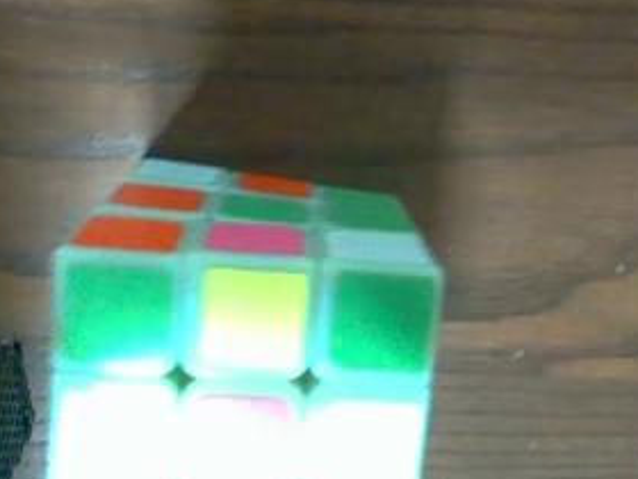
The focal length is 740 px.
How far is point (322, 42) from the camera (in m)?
0.16
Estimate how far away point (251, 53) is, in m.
0.15
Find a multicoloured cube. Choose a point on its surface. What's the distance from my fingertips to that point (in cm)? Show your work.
Where the fingertips would meet: pixel (333, 408), depth ≈ 9.5 cm
Multicoloured cube: pixel (247, 283), depth ≈ 10.5 cm
Ahead = object depth − fingertip depth = 10.5 − 9.5 = 1.0 cm
Right of the fingertips ≈ -1.2 cm
Down from the fingertips ≈ -1.4 cm
Straight-line distance = √(ahead² + right² + down²) = √(1.0² + (-1.2)² + (-1.4)²) = 2.1 cm
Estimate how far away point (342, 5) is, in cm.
15.5
